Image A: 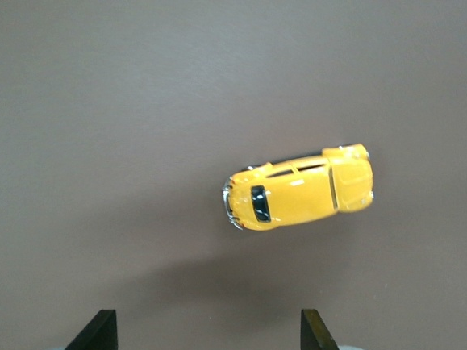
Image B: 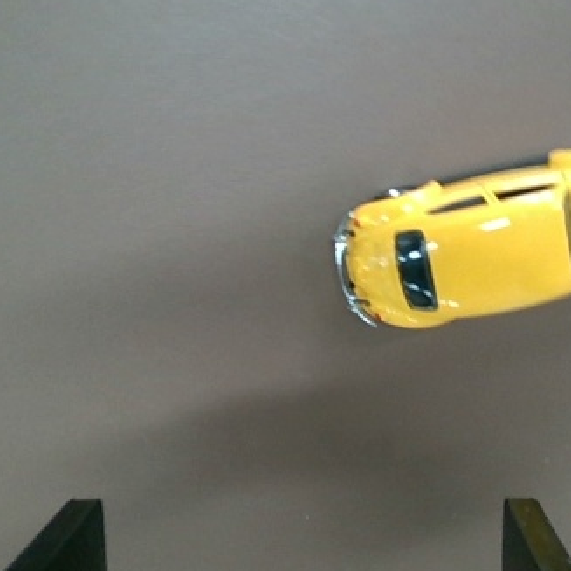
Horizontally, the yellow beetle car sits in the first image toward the right.
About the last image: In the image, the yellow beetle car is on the right.
